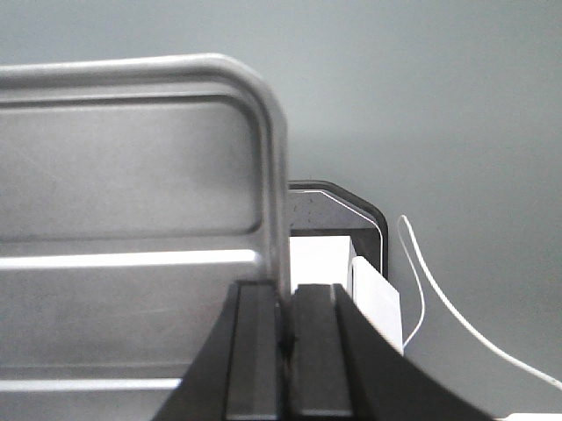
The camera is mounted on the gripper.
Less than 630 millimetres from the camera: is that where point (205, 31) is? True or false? False.
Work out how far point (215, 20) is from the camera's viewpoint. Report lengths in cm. The depth is 129.3 centimetres.
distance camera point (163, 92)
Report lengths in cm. About 11.4 centimetres from the camera.
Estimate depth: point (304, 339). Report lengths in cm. About 9.5 centimetres from the camera.
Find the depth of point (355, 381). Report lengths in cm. Around 7.8 centimetres.
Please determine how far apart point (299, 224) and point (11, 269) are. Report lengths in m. About 1.038 metres, straight-line.
